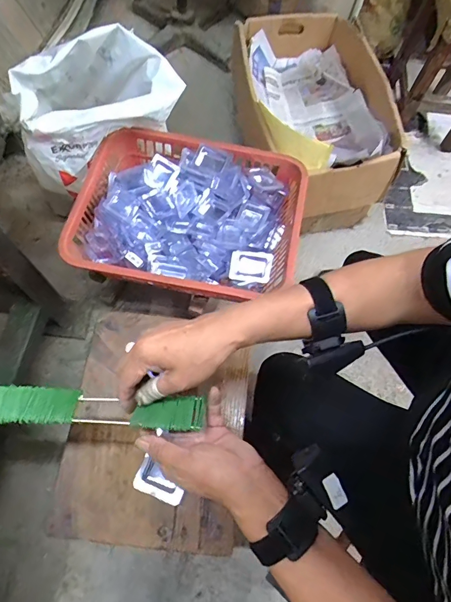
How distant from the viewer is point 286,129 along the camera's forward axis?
1.014 m

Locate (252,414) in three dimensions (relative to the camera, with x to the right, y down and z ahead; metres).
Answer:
(0.043, 0.179, 0.608)

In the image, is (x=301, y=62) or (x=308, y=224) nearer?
(x=308, y=224)

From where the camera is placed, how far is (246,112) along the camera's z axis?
1.216 meters

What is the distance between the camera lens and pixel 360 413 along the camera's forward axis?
568 mm

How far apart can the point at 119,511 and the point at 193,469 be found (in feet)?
0.864

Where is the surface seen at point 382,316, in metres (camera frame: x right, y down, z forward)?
(0.158, 0.016, 0.386)

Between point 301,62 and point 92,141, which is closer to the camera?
point 92,141

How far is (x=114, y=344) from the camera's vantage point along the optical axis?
0.605m

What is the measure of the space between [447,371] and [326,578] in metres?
0.474

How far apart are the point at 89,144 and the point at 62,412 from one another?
2.238ft

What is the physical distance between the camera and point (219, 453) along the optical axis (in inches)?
13.82

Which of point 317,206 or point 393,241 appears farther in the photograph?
point 393,241

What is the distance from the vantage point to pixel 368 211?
1.239m

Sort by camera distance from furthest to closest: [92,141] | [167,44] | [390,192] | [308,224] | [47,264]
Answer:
1. [167,44]
2. [390,192]
3. [308,224]
4. [47,264]
5. [92,141]

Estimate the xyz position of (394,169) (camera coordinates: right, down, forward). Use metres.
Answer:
(0.465, -0.362, 1.061)

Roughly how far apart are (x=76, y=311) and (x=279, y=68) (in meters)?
1.243

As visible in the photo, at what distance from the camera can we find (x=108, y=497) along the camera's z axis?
530mm

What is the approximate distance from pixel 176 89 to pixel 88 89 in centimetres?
29.2

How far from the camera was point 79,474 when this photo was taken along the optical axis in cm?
53.5

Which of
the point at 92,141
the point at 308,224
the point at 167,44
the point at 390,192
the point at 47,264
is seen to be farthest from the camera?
the point at 167,44

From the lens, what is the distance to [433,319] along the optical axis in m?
0.393

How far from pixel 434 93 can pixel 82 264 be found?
1471mm
